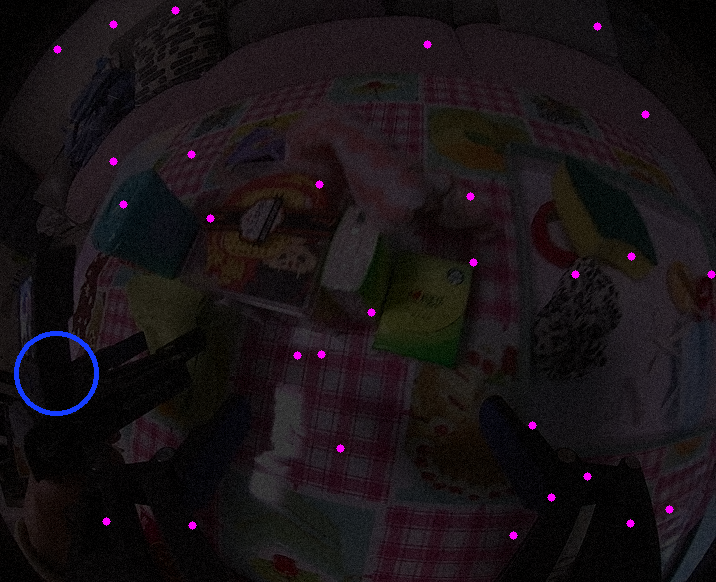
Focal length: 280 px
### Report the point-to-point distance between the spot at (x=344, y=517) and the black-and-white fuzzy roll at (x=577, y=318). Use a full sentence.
The distance of the spot at (x=344, y=517) from the black-and-white fuzzy roll at (x=577, y=318) is about 18.8 centimeters.

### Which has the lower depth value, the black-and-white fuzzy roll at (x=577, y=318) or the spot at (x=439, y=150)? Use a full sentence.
When the black-and-white fuzzy roll at (x=577, y=318) and the spot at (x=439, y=150) are compared by distance to the camera, the closer is the black-and-white fuzzy roll at (x=577, y=318).

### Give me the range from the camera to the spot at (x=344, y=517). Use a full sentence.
Along the camera's viewing axis, the spot at (x=344, y=517) is 14.5 centimeters out.

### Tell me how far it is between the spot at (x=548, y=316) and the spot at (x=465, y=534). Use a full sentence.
Taking depth into account, the spot at (x=548, y=316) and the spot at (x=465, y=534) are 15.0 centimeters apart.

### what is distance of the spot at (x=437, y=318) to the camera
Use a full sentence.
Along the camera's viewing axis, the spot at (x=437, y=318) is 15.0 centimeters out.

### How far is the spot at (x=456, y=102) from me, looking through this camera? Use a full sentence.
The photo places the spot at (x=456, y=102) at a depth of 23.2 centimeters.

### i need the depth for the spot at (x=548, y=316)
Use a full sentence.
The photo places the spot at (x=548, y=316) at a depth of 14.2 centimeters.

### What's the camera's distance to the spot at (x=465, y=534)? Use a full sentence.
From where the picture was taken, the spot at (x=465, y=534) is about 12.7 centimeters away.

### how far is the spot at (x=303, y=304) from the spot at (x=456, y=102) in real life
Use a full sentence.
As the crow flies, the spot at (x=456, y=102) to the spot at (x=303, y=304) is 29.3 centimeters.

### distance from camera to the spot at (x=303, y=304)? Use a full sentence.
Seen from the camera, the spot at (x=303, y=304) lies at a depth of 12.9 centimeters.

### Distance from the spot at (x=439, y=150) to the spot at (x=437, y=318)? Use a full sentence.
distance from the spot at (x=437, y=318) to the spot at (x=439, y=150) is roughly 16.9 centimeters

